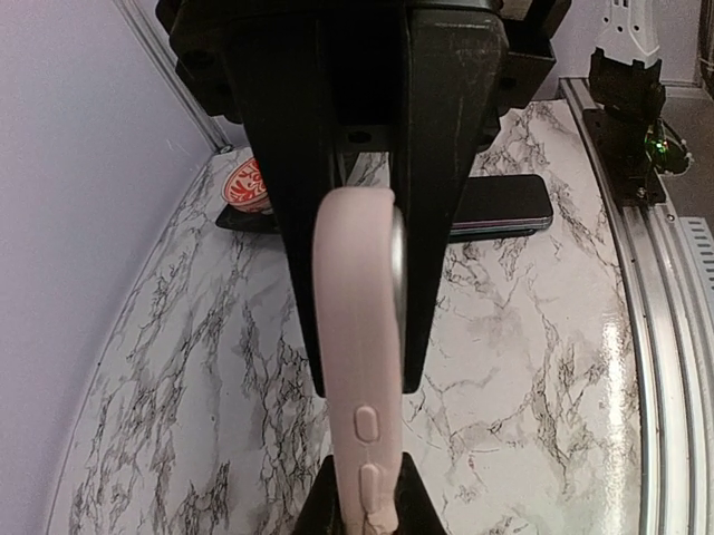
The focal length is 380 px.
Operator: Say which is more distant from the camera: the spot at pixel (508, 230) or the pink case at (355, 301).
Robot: The spot at pixel (508, 230).
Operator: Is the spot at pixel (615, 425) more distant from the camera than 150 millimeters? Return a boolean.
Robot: True
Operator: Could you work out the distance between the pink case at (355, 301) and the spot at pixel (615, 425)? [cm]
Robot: 30.9 centimeters.
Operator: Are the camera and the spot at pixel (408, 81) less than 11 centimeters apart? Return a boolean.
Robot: True
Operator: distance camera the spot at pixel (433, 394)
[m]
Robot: 0.320 meters.
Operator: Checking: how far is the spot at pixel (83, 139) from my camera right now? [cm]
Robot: 48.9 centimeters.
